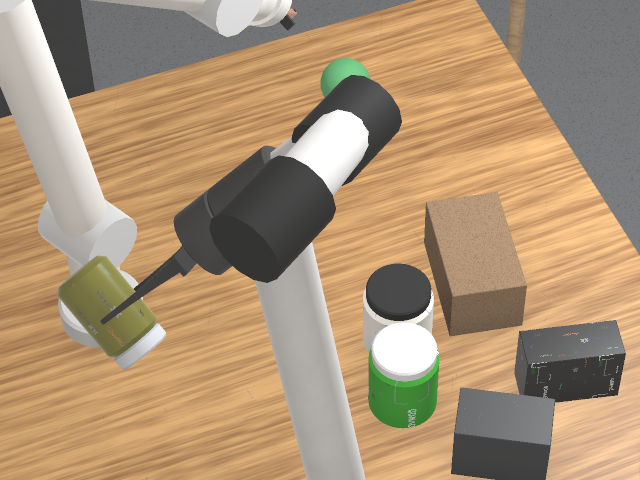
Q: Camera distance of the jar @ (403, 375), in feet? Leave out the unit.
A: 6.6
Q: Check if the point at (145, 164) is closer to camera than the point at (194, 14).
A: No
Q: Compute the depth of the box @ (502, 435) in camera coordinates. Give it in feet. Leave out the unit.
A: 6.6
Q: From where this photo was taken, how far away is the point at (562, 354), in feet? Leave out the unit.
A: 6.8
